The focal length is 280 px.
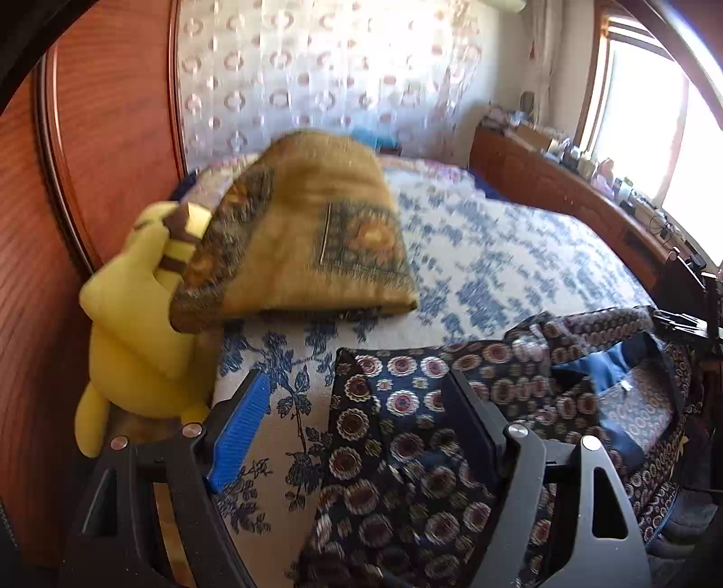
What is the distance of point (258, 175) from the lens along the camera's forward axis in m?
0.271

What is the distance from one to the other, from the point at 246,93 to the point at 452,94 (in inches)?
58.90

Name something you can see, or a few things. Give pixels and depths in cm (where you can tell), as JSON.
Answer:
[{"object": "wooden headboard", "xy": [91, 158]}, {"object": "yellow plush toy", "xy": [131, 317], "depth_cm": 24.9}, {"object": "folded mustard blanket", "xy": [307, 226], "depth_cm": 22.7}]

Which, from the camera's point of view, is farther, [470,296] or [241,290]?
[470,296]

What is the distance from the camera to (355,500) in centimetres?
10.8

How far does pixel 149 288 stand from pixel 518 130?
2237 mm

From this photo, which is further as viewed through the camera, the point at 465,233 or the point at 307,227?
the point at 465,233

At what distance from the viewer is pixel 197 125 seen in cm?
144.0

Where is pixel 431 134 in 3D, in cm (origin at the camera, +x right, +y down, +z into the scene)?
(60.6, -132.5, 183.3)

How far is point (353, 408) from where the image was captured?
13.1cm

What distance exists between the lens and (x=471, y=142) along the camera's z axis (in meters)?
1.916

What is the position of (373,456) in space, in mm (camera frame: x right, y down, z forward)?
(9, 72, 119)

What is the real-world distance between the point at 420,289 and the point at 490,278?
84 millimetres

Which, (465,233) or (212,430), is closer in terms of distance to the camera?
(212,430)

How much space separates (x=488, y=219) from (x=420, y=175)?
98.5 cm

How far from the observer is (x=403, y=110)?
1687 mm

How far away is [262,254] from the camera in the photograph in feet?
0.684

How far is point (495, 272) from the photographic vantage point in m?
0.268
